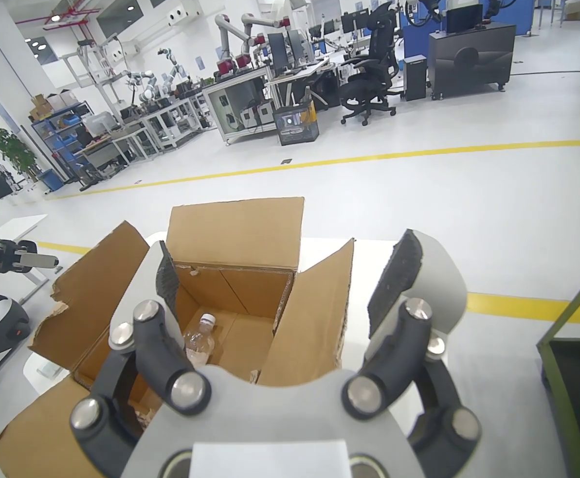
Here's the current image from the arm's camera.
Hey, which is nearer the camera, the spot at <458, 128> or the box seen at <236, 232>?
The box seen at <236, 232>

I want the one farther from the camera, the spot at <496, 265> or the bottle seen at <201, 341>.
The spot at <496, 265>

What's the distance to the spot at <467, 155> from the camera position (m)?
1.808 m

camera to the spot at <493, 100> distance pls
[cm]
241.5 cm

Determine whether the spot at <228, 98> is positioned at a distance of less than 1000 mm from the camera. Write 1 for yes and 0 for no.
0

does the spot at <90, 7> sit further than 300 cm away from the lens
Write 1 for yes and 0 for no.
1

